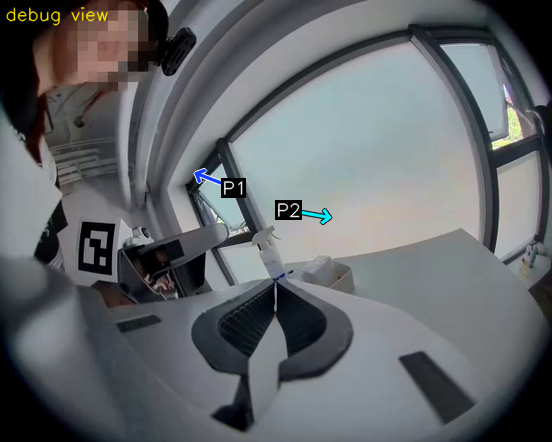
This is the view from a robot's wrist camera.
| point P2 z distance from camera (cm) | 81 |
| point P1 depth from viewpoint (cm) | 133 |
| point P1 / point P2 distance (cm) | 147 |
